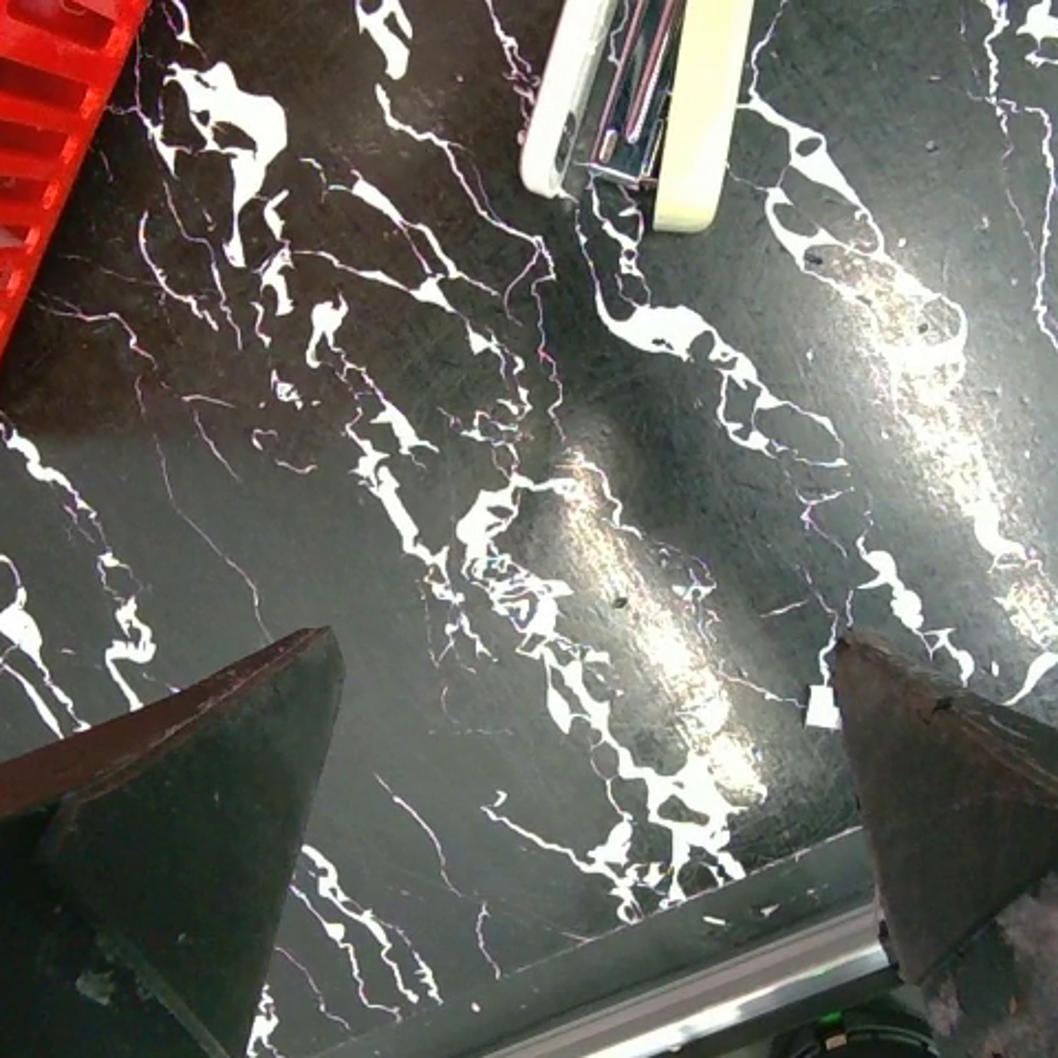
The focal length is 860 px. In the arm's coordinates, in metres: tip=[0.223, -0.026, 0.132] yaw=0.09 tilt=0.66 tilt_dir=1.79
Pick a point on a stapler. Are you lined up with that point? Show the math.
Stapler: pixel (660, 142)
Spot straight below the gripper: (624, 517)
Error right in the image ≈ 0.008 m
Error up in the image ≈ 0.105 m
Image right, in the arm's axes = (cos(yaw), sin(yaw)) = (cos(0.09), sin(0.09)) = (0.996, 0.090)
Image up, in the arm's axes = (-sin(yaw), cos(yaw)) = (-0.090, 0.996)
Move = error right * image right + error up * image up = 0.008 * (0.996, 0.090) + 0.105 * (-0.090, 0.996) = (-0.001, 0.105) m
Target = tip + move = (0.223, -0.026) + (-0.001, 0.105) = (0.222, 0.079) m
Distance to move = sqrt((-0.001)^2 + 0.105^2) = 0.105 m
Lined up (within 0.02 m)? 0.105 >= 0.02, so no
